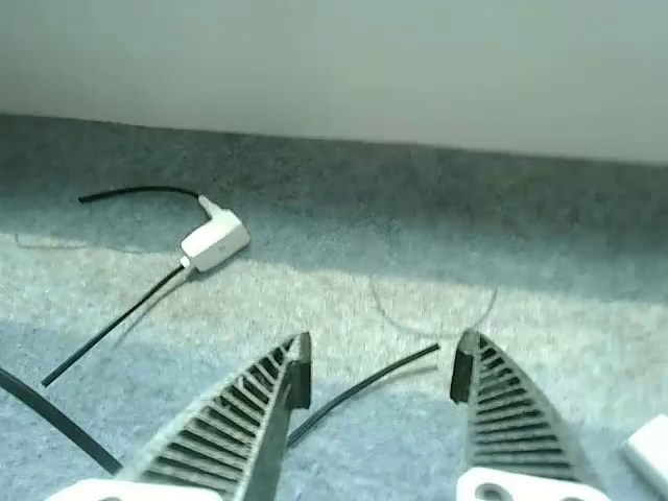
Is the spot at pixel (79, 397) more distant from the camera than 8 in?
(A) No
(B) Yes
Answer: (B) Yes
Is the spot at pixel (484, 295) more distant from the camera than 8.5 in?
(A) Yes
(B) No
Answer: (A) Yes
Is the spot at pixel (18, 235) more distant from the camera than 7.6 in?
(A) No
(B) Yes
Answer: (B) Yes
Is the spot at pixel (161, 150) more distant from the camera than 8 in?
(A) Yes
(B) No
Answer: (A) Yes
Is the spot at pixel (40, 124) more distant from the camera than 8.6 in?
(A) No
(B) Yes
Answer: (B) Yes
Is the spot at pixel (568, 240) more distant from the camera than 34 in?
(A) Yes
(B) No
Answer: (B) No
